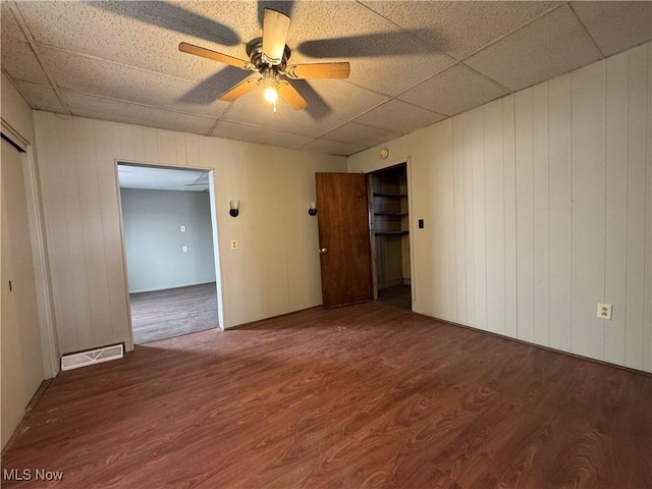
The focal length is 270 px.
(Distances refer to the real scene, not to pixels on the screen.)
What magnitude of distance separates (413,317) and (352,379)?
1.62 m

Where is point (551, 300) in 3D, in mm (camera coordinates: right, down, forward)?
(2012, 495, 2424)

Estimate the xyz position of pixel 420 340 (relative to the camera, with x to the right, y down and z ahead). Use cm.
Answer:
(97, 99, 280)

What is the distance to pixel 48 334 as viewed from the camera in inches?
94.7

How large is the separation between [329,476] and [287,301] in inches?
107

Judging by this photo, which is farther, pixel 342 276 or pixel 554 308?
pixel 342 276

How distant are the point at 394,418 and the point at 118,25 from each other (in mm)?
2836

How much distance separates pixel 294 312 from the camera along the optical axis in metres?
3.99

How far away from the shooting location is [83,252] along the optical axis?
8.82 feet

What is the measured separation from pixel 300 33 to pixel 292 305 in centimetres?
322

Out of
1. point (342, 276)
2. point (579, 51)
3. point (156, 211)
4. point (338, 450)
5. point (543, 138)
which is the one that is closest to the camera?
point (338, 450)

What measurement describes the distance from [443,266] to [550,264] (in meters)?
1.05

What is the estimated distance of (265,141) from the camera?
359 centimetres

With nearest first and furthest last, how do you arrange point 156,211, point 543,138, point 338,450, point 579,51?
point 338,450 → point 579,51 → point 543,138 → point 156,211

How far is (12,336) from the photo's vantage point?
1815 millimetres

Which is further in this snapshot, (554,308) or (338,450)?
(554,308)

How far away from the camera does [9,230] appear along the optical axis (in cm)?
193

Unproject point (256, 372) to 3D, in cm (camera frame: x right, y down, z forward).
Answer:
(-60, 110, 235)

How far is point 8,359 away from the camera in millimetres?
1728

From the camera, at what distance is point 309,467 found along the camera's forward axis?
4.53 feet

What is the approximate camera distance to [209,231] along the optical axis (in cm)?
702

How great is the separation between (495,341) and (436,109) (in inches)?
96.1

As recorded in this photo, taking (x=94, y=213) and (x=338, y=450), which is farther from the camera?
(x=94, y=213)
